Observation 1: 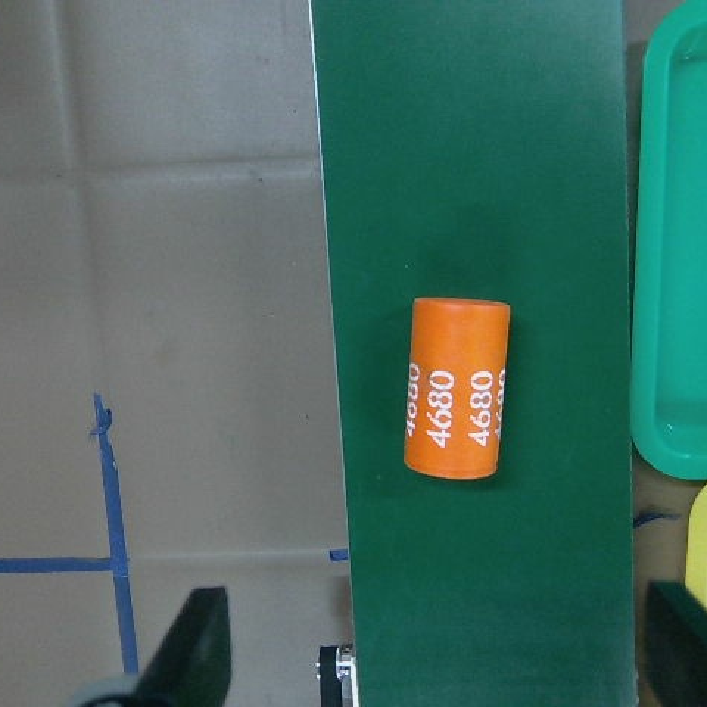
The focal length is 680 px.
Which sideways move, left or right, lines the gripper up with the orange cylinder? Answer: right
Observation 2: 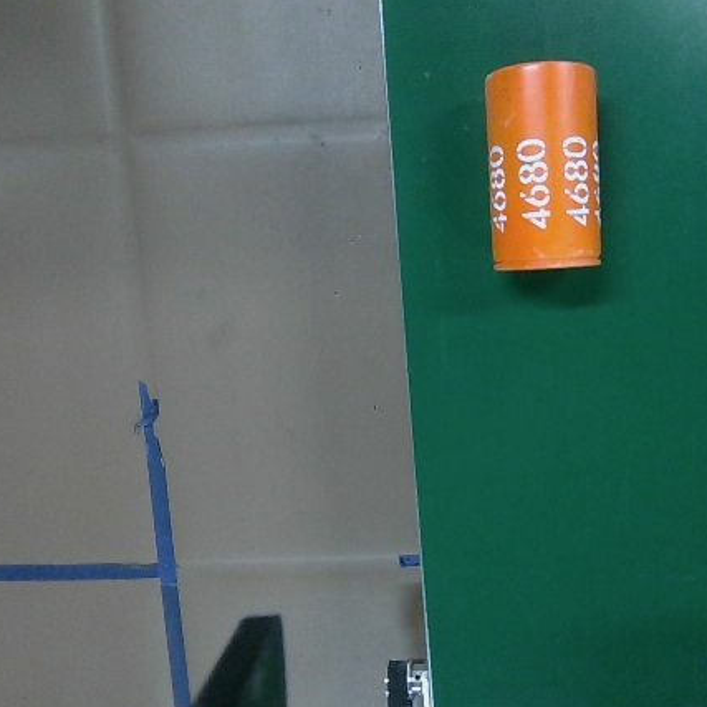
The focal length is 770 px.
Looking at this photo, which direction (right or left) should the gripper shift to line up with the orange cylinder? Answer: right
